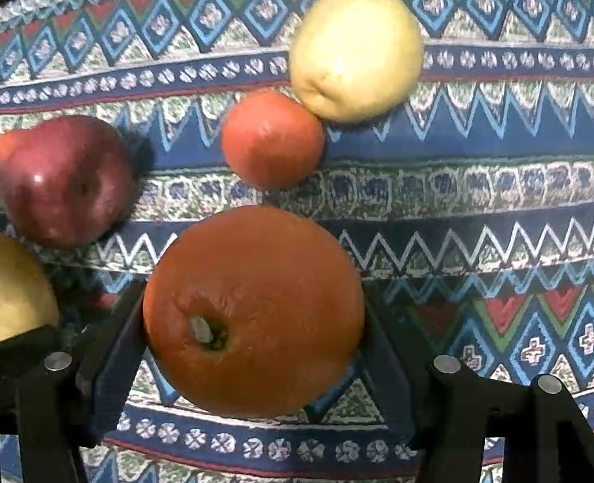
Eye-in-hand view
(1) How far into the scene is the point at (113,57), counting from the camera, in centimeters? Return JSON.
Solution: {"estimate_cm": 21.4}
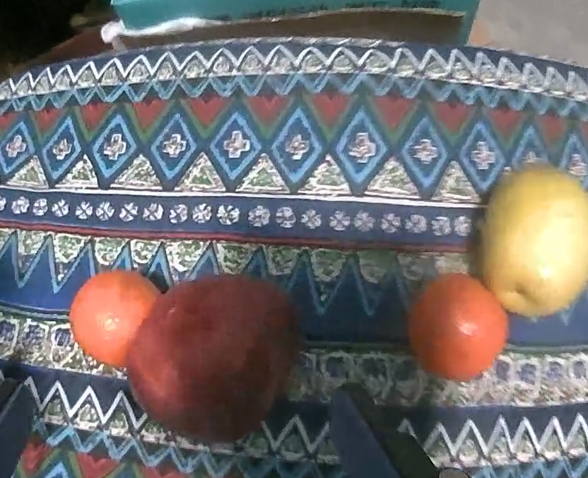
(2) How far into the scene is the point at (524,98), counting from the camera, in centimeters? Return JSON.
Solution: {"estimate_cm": 23.3}
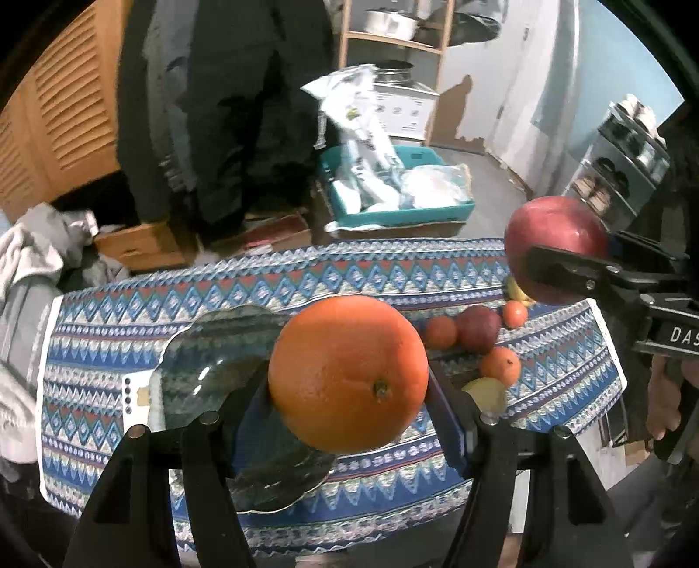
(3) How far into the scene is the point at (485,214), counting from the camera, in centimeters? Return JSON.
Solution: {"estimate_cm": 117.2}
